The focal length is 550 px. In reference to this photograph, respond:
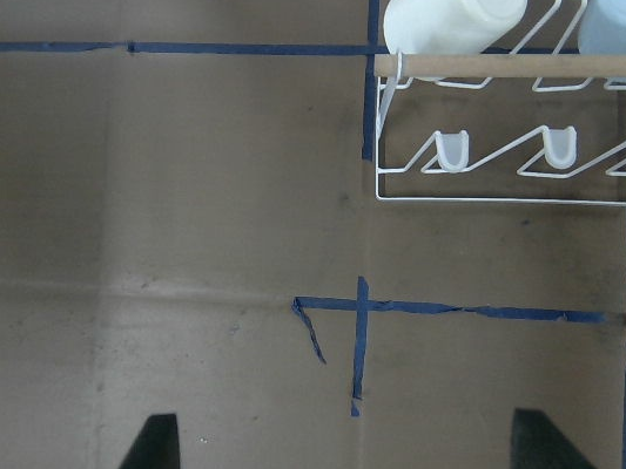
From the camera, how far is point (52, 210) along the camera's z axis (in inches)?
20.70

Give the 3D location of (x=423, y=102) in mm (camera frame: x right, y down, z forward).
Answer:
(102, -122, 507)

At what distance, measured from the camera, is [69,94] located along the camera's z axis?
0.529 m

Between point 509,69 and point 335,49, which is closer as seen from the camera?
point 509,69

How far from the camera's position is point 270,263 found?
0.511m

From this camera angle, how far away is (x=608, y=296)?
0.492m

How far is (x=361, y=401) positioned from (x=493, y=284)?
0.161 m

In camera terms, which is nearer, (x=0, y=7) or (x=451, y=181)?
(x=451, y=181)

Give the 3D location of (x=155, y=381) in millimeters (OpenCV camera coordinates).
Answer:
(-148, 139, 514)

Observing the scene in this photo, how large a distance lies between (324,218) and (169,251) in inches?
5.93

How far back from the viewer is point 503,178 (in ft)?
1.637

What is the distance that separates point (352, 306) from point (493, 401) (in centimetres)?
15.1

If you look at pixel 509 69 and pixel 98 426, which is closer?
pixel 509 69

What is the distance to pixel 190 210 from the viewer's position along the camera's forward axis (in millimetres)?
518

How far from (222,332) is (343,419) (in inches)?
5.38

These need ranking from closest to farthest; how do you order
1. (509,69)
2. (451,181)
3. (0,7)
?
(509,69), (451,181), (0,7)

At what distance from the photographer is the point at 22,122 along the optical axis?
1.742ft

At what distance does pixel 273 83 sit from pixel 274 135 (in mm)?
50

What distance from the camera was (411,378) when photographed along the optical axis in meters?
0.500

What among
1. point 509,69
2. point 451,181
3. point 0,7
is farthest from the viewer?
point 0,7

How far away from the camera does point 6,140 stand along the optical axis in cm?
53.1

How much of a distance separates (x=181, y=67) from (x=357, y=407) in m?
0.362

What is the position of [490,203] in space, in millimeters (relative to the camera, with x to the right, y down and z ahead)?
(161, -28, 501)
